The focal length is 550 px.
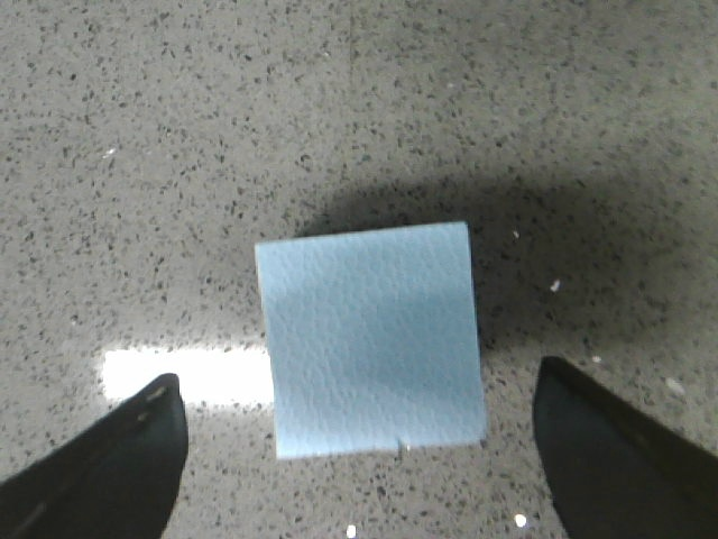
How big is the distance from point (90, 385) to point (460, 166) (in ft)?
0.557

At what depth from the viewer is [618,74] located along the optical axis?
8.18 inches

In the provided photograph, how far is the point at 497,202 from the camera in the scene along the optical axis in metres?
0.212

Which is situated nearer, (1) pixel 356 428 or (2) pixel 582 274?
(1) pixel 356 428

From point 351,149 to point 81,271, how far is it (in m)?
0.117

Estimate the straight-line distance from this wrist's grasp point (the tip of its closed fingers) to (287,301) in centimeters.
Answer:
5.0

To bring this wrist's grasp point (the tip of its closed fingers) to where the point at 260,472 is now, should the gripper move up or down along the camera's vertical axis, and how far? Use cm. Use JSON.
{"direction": "down", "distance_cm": 5.4}

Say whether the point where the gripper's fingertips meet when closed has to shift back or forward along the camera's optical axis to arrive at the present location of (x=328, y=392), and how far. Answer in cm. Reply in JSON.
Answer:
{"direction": "forward", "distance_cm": 4.1}

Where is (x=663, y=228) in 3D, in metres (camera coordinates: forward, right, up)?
(0.209, 0.115, 0.011)

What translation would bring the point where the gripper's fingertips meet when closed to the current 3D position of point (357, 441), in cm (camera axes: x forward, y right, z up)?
(4.1, -0.2, -2.1)

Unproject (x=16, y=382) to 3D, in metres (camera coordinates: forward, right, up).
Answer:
(0.224, -0.136, -0.050)

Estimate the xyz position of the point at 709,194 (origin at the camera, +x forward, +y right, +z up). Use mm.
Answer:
(208, 132, 23)

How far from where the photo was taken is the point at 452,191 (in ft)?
0.697

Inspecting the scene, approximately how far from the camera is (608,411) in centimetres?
9.1

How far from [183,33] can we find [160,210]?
0.069 m

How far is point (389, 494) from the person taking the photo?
21.9 cm

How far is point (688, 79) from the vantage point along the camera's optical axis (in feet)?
0.678

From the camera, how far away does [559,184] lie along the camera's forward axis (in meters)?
0.210

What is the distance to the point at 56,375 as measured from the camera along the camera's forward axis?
0.223m

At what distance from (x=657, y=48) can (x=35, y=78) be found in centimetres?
23.8

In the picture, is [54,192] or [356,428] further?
[54,192]

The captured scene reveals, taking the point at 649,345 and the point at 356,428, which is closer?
the point at 356,428

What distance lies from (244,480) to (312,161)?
129 millimetres

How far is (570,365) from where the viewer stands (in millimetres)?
112
